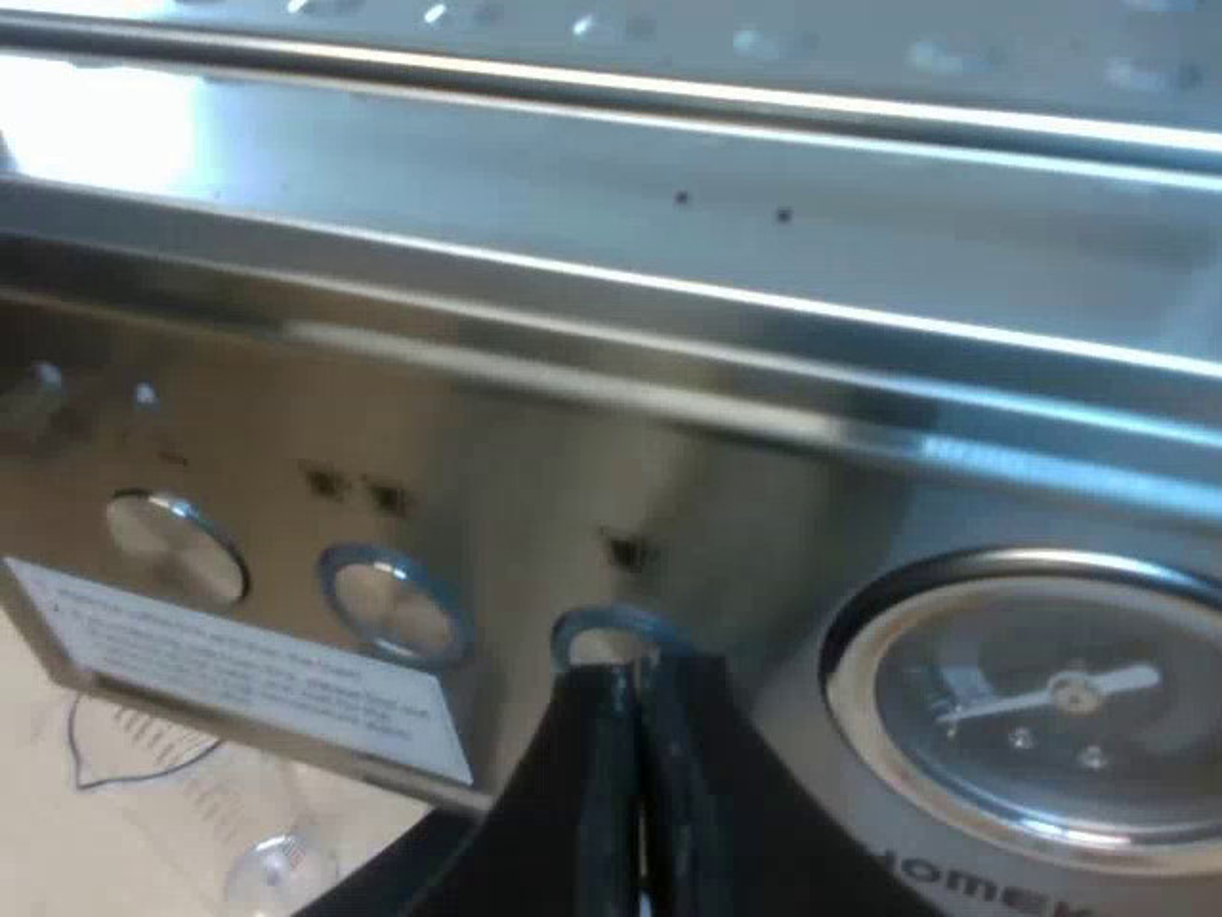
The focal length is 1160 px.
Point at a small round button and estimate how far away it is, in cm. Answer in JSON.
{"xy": [159, 530], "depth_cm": 14.1}
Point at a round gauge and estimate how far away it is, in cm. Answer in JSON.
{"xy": [1033, 692], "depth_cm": 11.0}
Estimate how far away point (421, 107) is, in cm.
11.0
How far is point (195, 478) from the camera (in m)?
0.13
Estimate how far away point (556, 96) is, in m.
0.11
